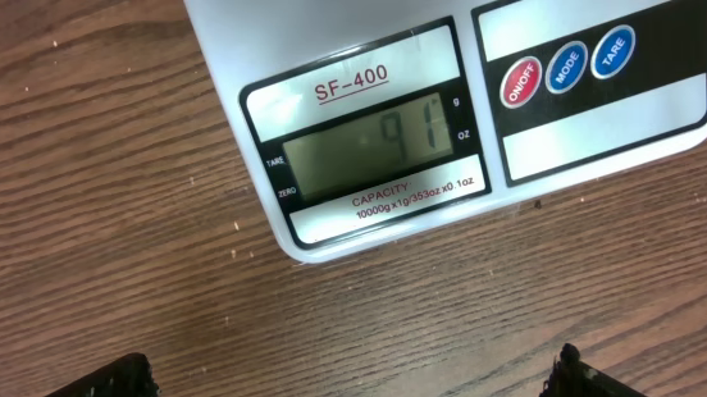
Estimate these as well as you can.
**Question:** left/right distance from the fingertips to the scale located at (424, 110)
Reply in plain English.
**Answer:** In the left-right direction, the scale located at (424, 110) is displaced from the claw by 21mm right.

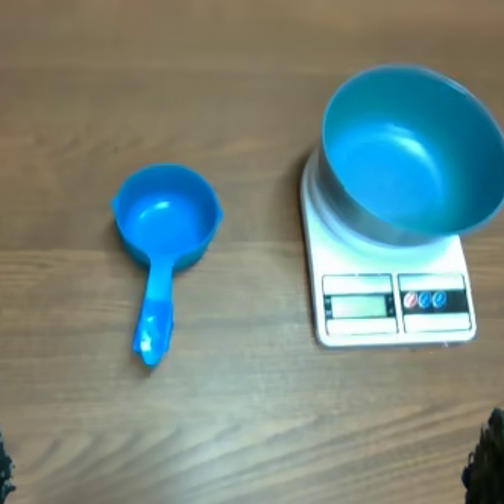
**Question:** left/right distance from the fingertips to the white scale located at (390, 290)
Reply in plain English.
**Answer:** In the left-right direction, the white scale located at (390, 290) is displaced from the claw by 130mm right.

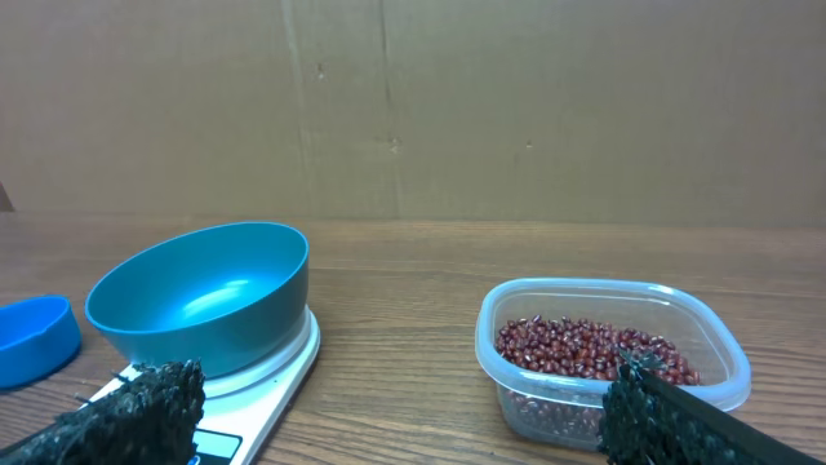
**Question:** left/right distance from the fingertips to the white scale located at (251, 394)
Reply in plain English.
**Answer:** In the left-right direction, the white scale located at (251, 394) is displaced from the claw by 121mm left.

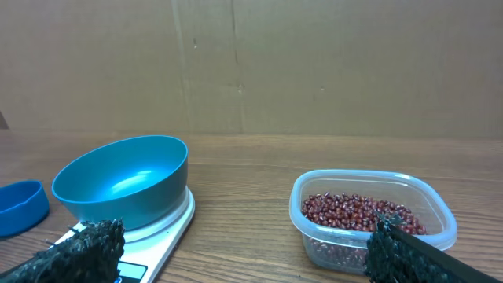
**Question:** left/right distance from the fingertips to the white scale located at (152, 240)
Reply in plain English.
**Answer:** In the left-right direction, the white scale located at (152, 240) is displaced from the claw by 121mm left.

